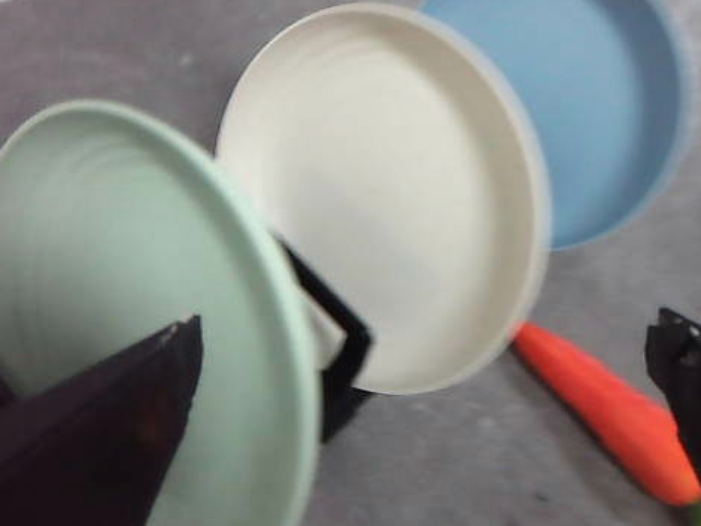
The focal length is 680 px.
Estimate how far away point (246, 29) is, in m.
0.582
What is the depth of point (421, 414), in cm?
39.1
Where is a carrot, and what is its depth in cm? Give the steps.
Pixel: (634, 426)
Edges: (593, 430), (635, 390)
Size in the image = √((635 - 593)² + (430 - 390)²) = 58 px
Physical size ≈ 3.4 cm
Depth = focal length · physical size / size in the image = 680 · 3.4 / 58 = 39.9 cm
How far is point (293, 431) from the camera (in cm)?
23.0
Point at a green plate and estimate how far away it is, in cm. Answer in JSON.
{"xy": [114, 234], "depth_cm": 27.8}
